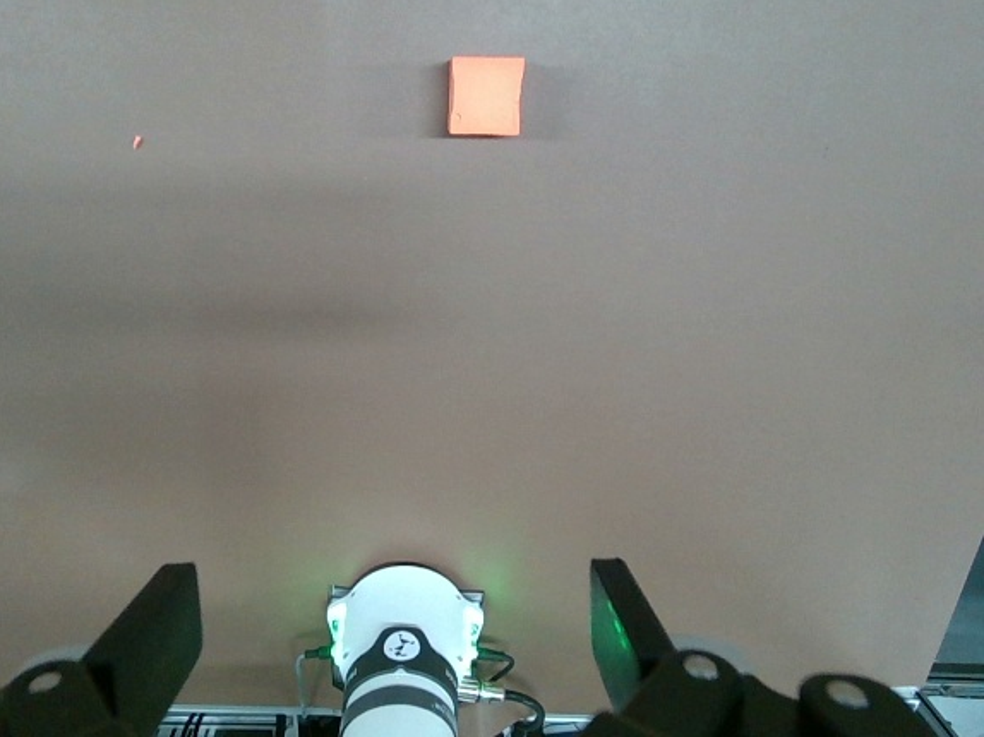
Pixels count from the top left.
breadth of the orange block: 2.4 inches
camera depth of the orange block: 22.5 inches
